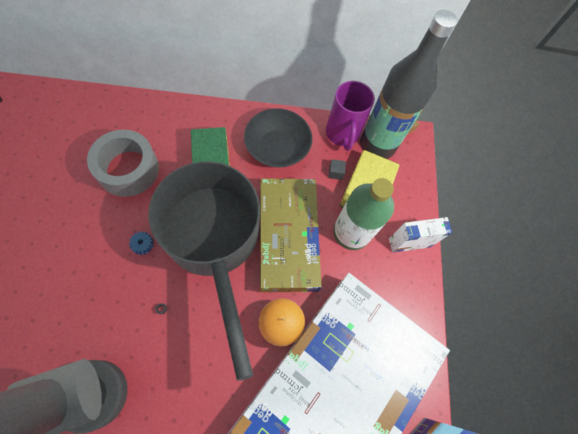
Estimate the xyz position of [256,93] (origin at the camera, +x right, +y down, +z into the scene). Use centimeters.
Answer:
(-8.4, -32.2, 101.9)

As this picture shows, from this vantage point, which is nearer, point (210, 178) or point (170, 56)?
point (210, 178)

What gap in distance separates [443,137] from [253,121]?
4.801ft

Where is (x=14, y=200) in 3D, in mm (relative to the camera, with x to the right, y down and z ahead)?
(-482, -30, 684)

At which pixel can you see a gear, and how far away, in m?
(139,240), 0.661 m

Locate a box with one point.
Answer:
[289, 236]

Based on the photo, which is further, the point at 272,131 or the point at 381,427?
the point at 272,131

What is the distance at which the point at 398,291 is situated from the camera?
26.63 inches

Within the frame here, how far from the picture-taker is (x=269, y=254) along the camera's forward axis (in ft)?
2.114

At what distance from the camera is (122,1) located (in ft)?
2.586

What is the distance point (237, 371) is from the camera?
0.499 meters

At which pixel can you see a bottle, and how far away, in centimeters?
(364,214), 56.8 centimeters

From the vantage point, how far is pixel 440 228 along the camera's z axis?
63.2 cm

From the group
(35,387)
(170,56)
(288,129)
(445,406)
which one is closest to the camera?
(35,387)

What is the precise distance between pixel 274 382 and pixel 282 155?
405 millimetres

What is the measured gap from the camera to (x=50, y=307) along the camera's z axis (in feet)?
2.050

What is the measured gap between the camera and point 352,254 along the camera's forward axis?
0.695 m

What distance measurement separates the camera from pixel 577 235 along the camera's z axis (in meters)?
1.789

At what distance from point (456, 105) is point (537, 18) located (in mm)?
874

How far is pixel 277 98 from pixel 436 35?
22.32 inches
